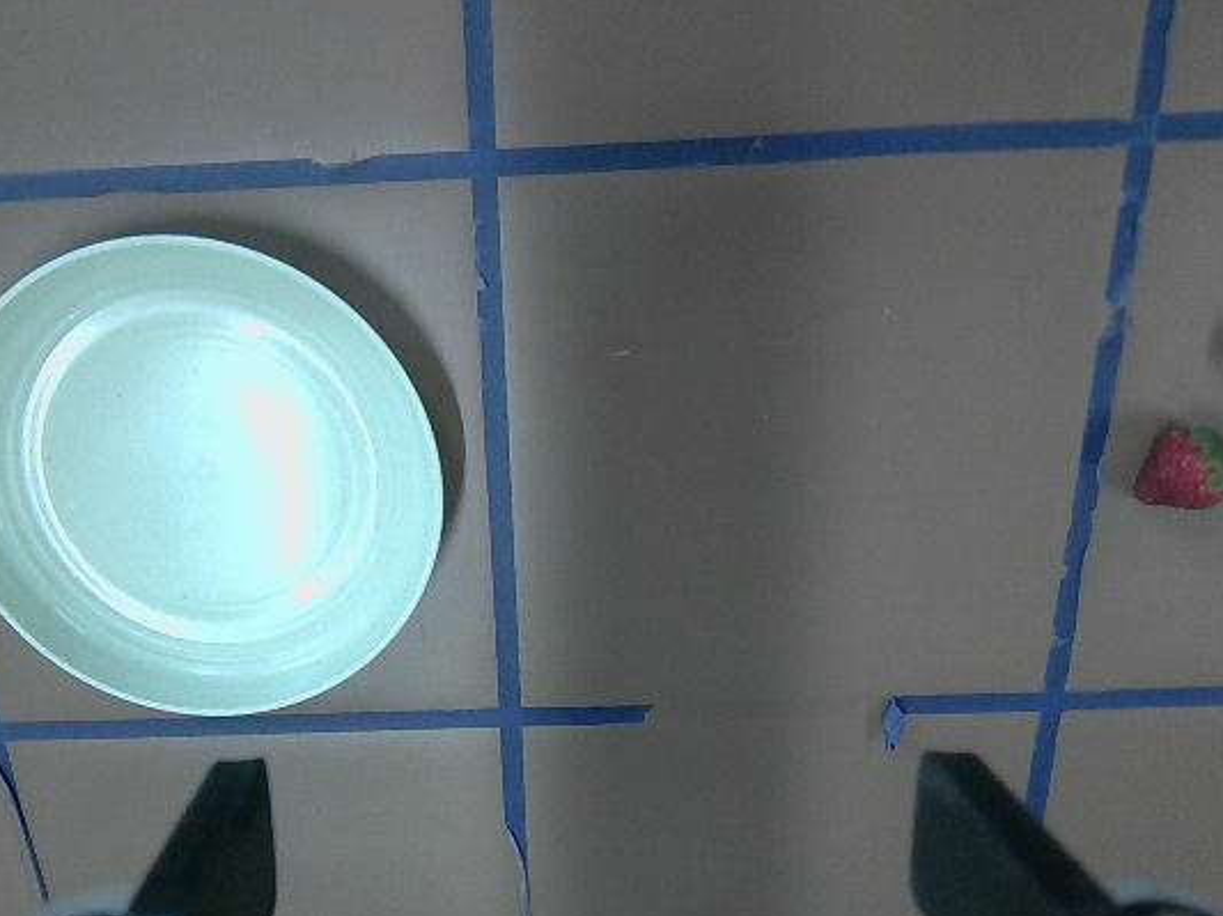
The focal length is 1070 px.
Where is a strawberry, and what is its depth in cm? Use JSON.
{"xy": [1187, 469], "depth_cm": 40.3}
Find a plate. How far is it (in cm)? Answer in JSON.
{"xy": [191, 467], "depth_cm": 43.3}
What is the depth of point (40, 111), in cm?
39.2
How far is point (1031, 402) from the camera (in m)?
0.421
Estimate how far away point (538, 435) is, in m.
0.431
